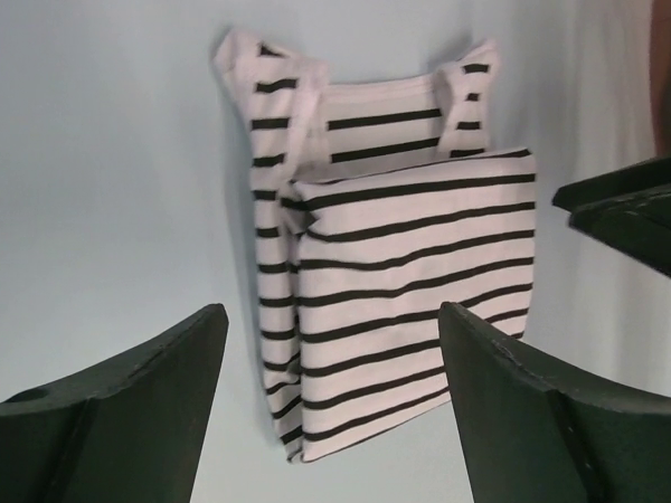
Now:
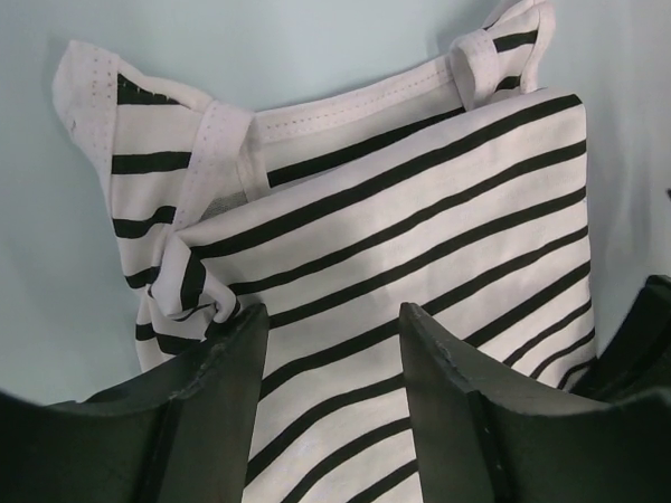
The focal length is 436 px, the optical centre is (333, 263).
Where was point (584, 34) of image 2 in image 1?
[525, 27]
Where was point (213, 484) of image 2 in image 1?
on the gripper
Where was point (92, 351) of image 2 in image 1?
[201, 141]
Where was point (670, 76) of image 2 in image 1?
[584, 73]
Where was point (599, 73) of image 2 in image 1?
[535, 56]
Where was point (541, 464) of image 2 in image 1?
on the gripper
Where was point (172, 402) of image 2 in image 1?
on the gripper
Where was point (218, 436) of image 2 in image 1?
on the gripper
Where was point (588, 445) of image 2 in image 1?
on the gripper
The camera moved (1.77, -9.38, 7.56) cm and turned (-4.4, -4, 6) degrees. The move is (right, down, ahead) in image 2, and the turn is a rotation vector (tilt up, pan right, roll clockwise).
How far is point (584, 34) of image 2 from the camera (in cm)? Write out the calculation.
Match in image 1: (525, 27)
Lens distortion: small
Without the rotation = (525, 27) rotated by (4.4, 4, -6) degrees = (543, -50)
Shift in y = -50 − 34 = -84 px
Pixels from centre = -50 − 263 = -313 px
Depth = (focal length × move down − pixels from centre × move ahead) / shift = (436 × (-9.38) − (-313) × 7.56) / (-84) = (-4089.68 − (-2366.28)) / (-84) = -1723.4 / (-84) = 20.5 cm
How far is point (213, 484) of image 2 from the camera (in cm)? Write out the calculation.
Match in image 1: it moves with the camera, so can't triangulate
Depth by eye ≈ 8.2 cm
